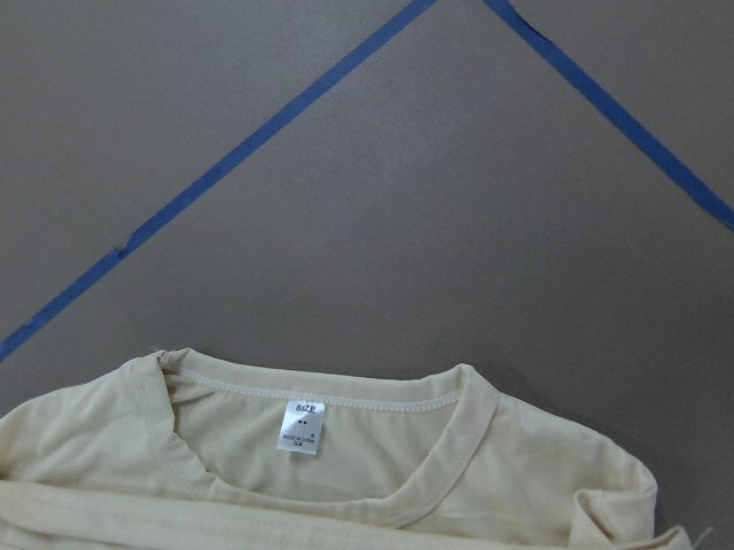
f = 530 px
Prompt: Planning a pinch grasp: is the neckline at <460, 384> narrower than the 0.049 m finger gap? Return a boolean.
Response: false

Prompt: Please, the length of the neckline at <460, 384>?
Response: ~0.175 m

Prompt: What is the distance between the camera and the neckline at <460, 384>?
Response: ~0.265 m

